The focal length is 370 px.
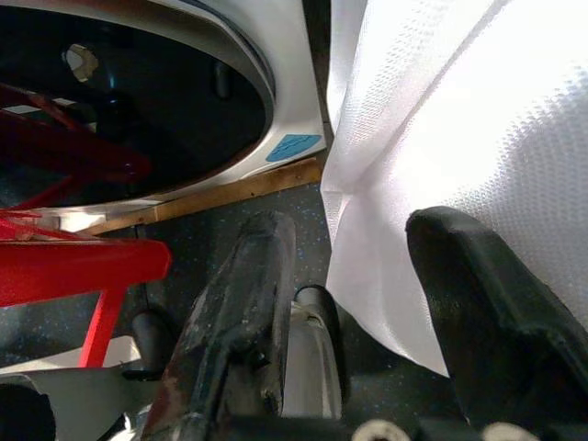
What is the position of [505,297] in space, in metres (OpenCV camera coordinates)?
(0.035, 0.013, 0.062)

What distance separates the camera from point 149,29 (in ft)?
0.732

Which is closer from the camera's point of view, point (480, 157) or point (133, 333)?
point (480, 157)

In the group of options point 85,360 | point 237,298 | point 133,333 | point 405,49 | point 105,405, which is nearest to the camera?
point 237,298

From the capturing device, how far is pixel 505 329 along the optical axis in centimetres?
6.0

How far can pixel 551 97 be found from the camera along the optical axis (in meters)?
0.072

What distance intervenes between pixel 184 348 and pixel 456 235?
2.22 inches

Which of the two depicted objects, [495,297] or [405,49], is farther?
[405,49]

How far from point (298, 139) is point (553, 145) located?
53.6 centimetres

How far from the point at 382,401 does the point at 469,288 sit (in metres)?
0.604

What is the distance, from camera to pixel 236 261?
70 mm

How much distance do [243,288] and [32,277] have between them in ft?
1.639

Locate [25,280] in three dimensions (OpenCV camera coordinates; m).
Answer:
(-0.322, 0.076, 0.441)

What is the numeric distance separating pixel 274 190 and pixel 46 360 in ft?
1.892

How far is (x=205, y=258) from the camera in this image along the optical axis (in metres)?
0.669

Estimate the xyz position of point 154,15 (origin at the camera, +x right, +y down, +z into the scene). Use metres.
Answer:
(-0.081, -0.116, 0.213)

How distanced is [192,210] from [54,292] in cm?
28.9

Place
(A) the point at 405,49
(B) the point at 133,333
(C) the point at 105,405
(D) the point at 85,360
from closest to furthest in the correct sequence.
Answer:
(A) the point at 405,49 < (C) the point at 105,405 < (D) the point at 85,360 < (B) the point at 133,333

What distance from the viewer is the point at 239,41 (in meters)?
0.275

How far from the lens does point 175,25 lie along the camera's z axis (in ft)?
0.743

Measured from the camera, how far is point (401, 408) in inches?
23.10

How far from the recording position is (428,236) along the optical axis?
0.087 meters

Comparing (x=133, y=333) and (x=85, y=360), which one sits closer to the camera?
(x=85, y=360)
